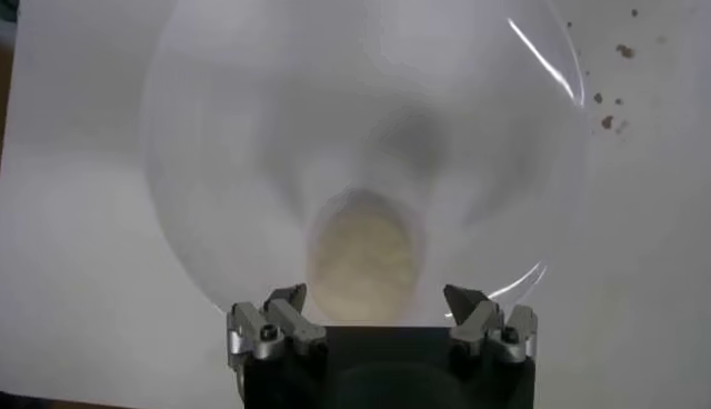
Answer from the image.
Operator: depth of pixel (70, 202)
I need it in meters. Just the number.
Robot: 0.27
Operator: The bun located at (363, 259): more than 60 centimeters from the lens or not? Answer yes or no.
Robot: No.
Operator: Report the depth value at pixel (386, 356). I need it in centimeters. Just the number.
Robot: 14
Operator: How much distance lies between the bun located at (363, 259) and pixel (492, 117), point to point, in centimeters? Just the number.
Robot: 15
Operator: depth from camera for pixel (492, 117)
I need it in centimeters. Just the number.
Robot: 28
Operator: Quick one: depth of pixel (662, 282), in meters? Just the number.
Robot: 0.31
